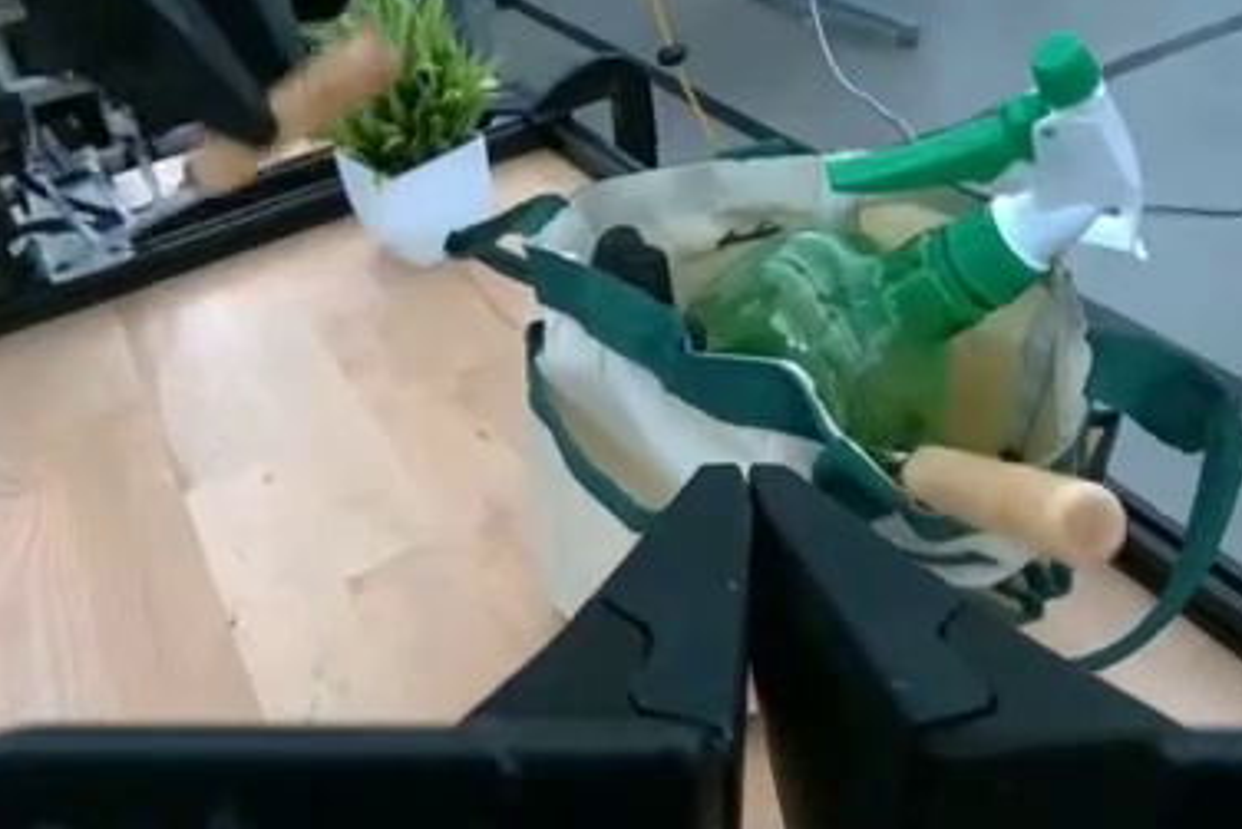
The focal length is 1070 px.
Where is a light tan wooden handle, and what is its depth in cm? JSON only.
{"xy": [962, 477], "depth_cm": 28.1}
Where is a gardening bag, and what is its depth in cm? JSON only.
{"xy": [652, 404], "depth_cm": 32.7}
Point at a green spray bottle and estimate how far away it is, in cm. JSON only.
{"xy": [830, 302], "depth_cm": 33.9}
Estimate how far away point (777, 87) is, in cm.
294.7
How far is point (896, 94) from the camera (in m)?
2.821
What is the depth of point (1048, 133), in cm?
28.1
